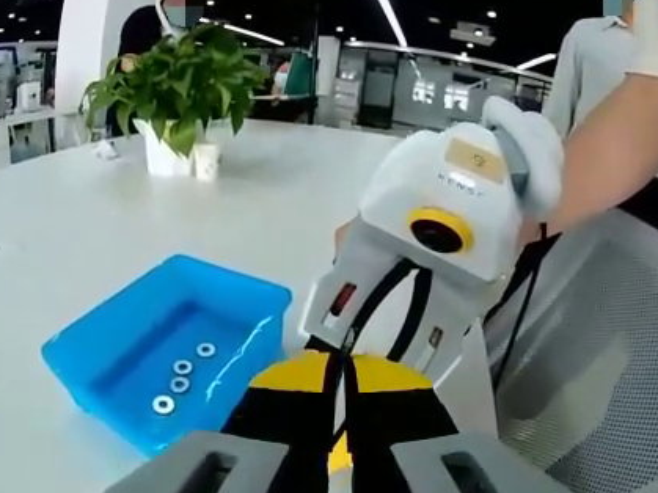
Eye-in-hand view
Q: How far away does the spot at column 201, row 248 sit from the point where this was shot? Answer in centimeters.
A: 40.0cm
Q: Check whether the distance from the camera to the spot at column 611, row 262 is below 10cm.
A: Nope
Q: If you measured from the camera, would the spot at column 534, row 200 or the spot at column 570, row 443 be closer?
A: The spot at column 534, row 200
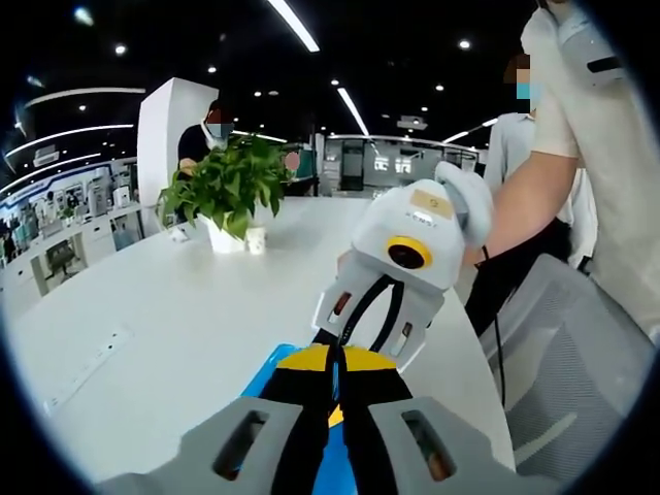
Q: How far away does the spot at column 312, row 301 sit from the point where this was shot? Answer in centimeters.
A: 38.9cm
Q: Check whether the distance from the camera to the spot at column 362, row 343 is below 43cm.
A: Yep
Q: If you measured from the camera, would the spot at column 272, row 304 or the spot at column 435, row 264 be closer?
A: The spot at column 435, row 264
